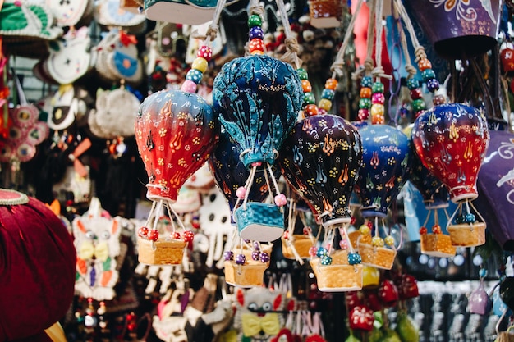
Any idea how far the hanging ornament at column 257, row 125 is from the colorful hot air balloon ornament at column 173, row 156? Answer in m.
~0.083 metres
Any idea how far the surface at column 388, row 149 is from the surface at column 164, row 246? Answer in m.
~0.259 metres
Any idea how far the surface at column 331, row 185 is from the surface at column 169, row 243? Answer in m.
~0.159 metres
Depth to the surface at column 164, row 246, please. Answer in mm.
~829 millimetres
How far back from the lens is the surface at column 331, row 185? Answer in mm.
~838 millimetres
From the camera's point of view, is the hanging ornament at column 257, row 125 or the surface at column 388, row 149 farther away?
The surface at column 388, row 149
